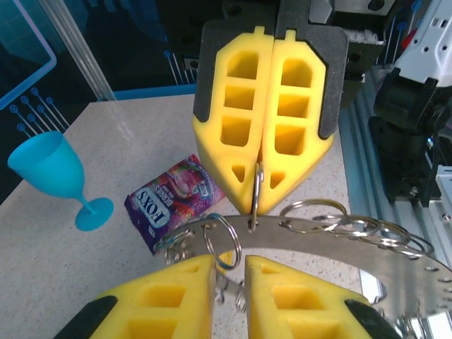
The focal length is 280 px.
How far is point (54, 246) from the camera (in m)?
0.480
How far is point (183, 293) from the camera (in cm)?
7.0
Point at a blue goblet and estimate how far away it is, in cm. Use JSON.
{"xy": [53, 166], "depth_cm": 38.6}
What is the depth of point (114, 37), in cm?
74.7
